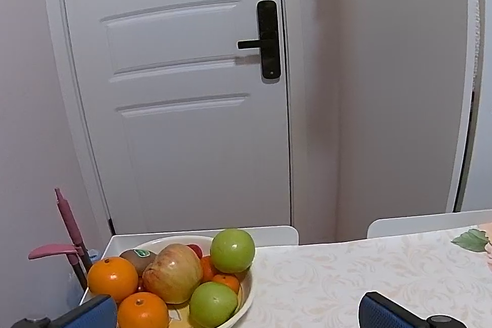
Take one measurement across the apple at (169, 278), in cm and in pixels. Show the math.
Physical size ≈ 6.6 cm
Edge pixels: (158, 296), (190, 248)
Apparent size = √((190 − 158)² + (296 − 248)²) = 58 px
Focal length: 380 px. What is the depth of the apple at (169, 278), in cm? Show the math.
Distance = focal length × physical size / apparent size = 380 × 6.6 / 58 = 43.2 cm
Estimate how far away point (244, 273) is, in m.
0.468
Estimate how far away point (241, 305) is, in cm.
43.3
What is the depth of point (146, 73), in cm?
123.9
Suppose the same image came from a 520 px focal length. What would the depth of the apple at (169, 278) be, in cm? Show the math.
Distance = focal length × physical size / apparent size = 520 × 6.6 / 58 = 59.2 cm
